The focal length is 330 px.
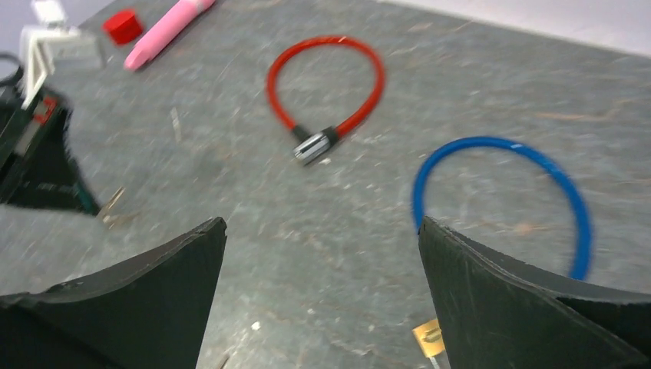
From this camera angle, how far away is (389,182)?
1.276 ft

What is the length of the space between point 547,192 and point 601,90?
0.613 ft

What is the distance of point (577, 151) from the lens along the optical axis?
0.385 m

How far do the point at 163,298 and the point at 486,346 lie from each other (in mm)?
89

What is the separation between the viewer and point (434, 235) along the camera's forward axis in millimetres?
129

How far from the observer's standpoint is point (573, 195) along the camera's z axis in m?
0.349

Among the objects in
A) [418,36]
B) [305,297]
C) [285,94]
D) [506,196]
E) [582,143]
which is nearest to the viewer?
[305,297]

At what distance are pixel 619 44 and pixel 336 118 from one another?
0.424 m

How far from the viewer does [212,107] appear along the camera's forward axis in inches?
19.09

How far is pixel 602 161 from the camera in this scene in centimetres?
37.5

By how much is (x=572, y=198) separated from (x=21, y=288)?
61.0cm

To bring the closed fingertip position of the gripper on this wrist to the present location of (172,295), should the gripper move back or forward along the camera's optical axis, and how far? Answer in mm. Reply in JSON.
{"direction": "back", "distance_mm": 51}

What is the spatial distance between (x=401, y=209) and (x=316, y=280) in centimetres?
12.1

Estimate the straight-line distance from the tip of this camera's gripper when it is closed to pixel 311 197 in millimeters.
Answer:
241

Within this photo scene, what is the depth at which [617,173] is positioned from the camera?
365 millimetres

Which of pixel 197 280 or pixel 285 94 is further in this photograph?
pixel 285 94

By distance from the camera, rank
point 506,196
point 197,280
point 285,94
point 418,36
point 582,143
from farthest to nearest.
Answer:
point 418,36
point 285,94
point 582,143
point 506,196
point 197,280

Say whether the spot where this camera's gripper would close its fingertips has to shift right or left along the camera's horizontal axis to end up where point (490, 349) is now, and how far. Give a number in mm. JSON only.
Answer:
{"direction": "right", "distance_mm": 45}

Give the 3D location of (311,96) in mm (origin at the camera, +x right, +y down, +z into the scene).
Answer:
(-18, -128, 475)

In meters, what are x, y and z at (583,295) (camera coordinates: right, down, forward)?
(0.049, 0.021, 0.062)

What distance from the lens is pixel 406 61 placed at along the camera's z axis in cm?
49.5

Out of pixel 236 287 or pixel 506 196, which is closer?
pixel 236 287

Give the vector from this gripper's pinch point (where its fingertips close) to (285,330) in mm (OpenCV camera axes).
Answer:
(-35, 121, 167)

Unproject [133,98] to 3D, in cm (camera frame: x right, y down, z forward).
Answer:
(-29.7, -13.7, 51.5)

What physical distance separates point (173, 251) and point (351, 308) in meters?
0.252

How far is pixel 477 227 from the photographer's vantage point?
35.0cm

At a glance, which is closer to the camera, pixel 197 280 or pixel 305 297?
pixel 197 280
